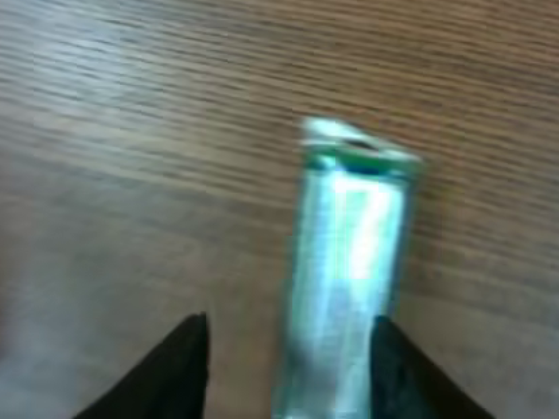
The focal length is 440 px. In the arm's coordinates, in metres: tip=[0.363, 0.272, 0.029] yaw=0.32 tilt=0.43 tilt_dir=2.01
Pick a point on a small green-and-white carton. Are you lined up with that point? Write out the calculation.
Small green-and-white carton: pixel (349, 272)
Going straight down, the gripper lands at: (294, 290)
Offset right in the picture ≈ 0.014 m
Offset up in the picture ≈ 0.011 m
Picture right, in the arm's axes = (cos(yaw), sin(yaw)) = (cos(0.32), sin(0.32)) = (0.949, 0.315)
Picture up, in the arm's axes = (-sin(yaw), cos(yaw)) = (-0.315, 0.949)
Move = offset right × picture right + offset up × picture up = 0.014 × (0.949, 0.315) + 0.011 × (-0.315, 0.949) = (0.010, 0.015) m
Target = tip + move = (0.363, 0.272) + (0.010, 0.015) = (0.373, 0.287) m
Distance to move = √(0.010² + 0.015²) = 0.018 m
Lined up (within 0.02 m)? 0.018 < 0.02, so yes
